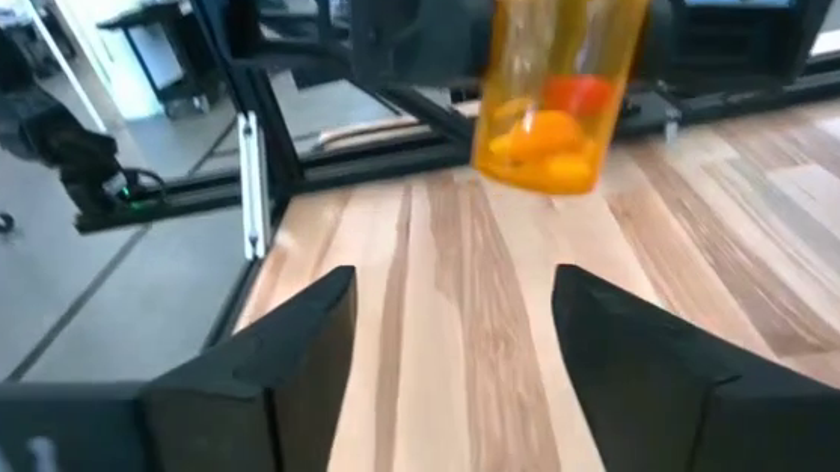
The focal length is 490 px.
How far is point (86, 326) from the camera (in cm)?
187.3
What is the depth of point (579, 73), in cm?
7.2
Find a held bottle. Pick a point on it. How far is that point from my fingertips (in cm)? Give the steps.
Where the fingertips would meet: pixel (458, 285), depth ≈ 10.9 cm
Held bottle: pixel (564, 65), depth ≈ 7.3 cm
Forward = object depth - fingertip depth = 7.3 - 10.9 = -3.6 cm
Right of the fingertips ≈ 1.2 cm
Down from the fingertips ≈ -3.9 cm
Total distance = sqrt(forward^2 + right^2 + down^2) = sqrt((-3.6)^2 + 1.2^2 + (-3.9)^2) = 5.4 cm
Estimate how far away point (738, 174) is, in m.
0.42
